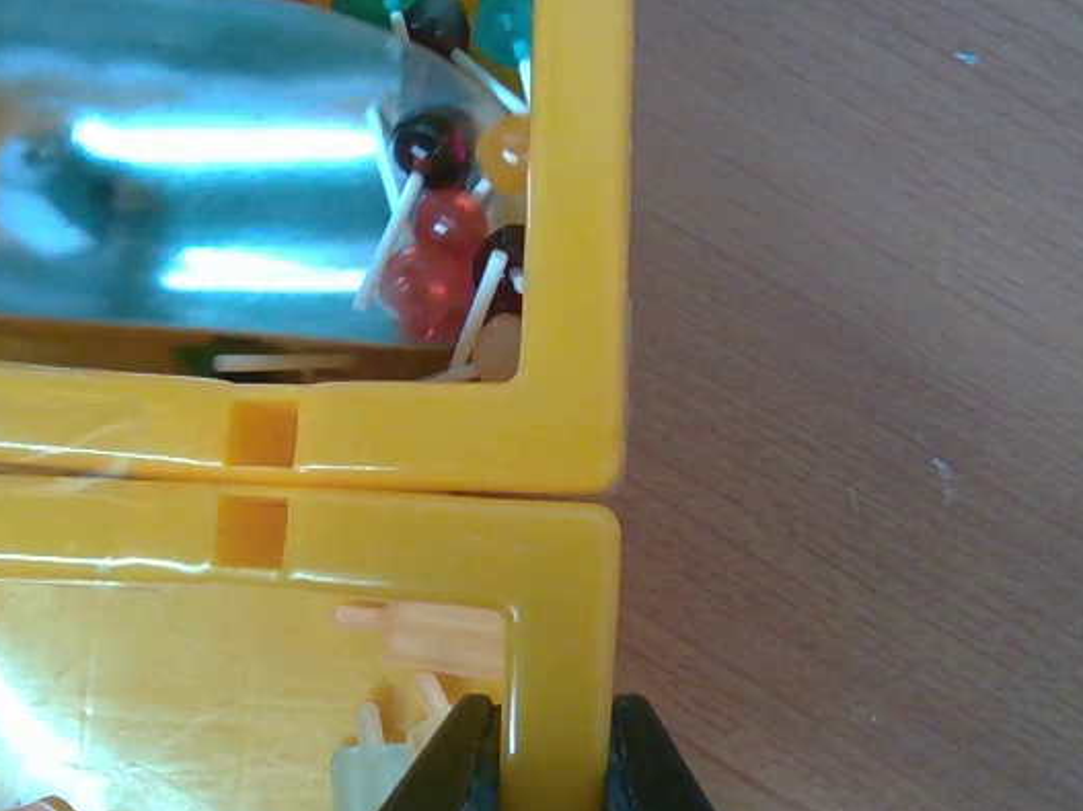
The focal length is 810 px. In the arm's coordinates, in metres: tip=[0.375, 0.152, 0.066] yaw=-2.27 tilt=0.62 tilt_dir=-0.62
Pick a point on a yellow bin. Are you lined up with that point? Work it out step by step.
Yellow bin: pixel (124, 651)
Where the gripper would land, going straight down: (556, 741)
Error right in the image ≈ -0.084 m
Error up in the image ≈ 0.005 m
Image right, in the arm's axes = (cos(yaw), sin(yaw)) = (cos(-2.27), sin(-2.27)) = (-0.644, -0.765)
Image up, in the arm's axes = (-sin(yaw), cos(yaw)) = (0.765, -0.644)
Move = error right * image right + error up * image up = -0.084 * (-0.644, -0.765) + 0.005 * (0.765, -0.644) = (0.058, 0.061) m
Target = tip + move = (0.375, 0.152) + (0.058, 0.061) = (0.433, 0.213) m
Distance to move = sqrt(0.058^2 + 0.061^2) = 0.084 m
Lined up (within 0.02 m)? 0.084 >= 0.02, so no
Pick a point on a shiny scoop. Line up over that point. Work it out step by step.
Shiny scoop: pixel (128, 148)
Where the gripper would land, going straight down: (556, 741)
Error right in the image ≈ -0.073 m
Error up in the image ≈ 0.089 m
Image right, in the arm's axes = (cos(yaw), sin(yaw)) = (cos(-2.27), sin(-2.27)) = (-0.644, -0.765)
Image up, in the arm's axes = (-sin(yaw), cos(yaw)) = (0.765, -0.644)
Move = error right * image right + error up * image up = -0.073 * (-0.644, -0.765) + 0.089 * (0.765, -0.644) = (0.115, -0.001) m
Target = tip + move = (0.375, 0.152) + (0.115, -0.001) = (0.490, 0.151) m
Distance to move = sqrt(0.115^2 + (-0.001)^2) = 0.115 m
Lined up to begin with (within 0.02 m)? 0.115 >= 0.02, so no
